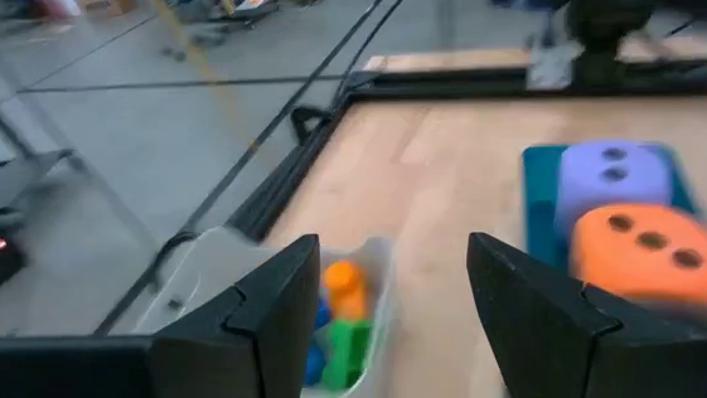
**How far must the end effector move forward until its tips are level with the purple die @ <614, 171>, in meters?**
0.22 meters

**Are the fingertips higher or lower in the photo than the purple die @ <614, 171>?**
Lower

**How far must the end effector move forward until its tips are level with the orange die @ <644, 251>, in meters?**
0.14 meters

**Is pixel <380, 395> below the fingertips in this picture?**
Yes

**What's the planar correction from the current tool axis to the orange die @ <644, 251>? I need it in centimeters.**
Right 19 centimeters, down 9 centimeters

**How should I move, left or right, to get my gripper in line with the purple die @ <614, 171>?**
Right

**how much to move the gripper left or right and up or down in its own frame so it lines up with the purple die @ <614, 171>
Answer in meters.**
Right 0.21 meters, down 0.06 meters

